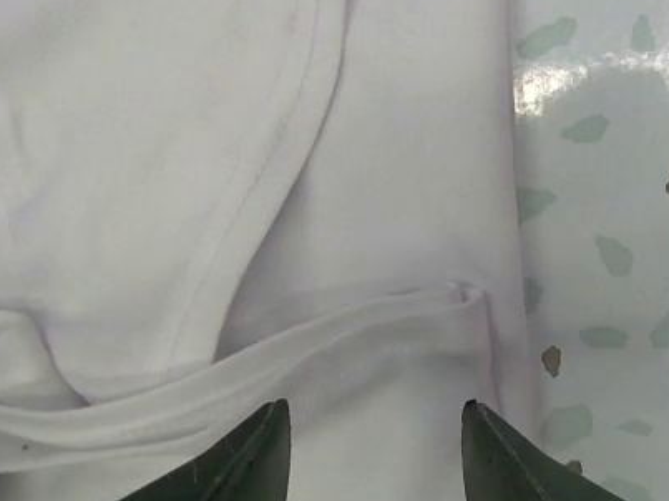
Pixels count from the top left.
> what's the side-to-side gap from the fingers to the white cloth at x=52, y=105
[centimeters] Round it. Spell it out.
Nine centimetres to the left.
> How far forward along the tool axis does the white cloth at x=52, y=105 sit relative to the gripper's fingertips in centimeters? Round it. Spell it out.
Nine centimetres.
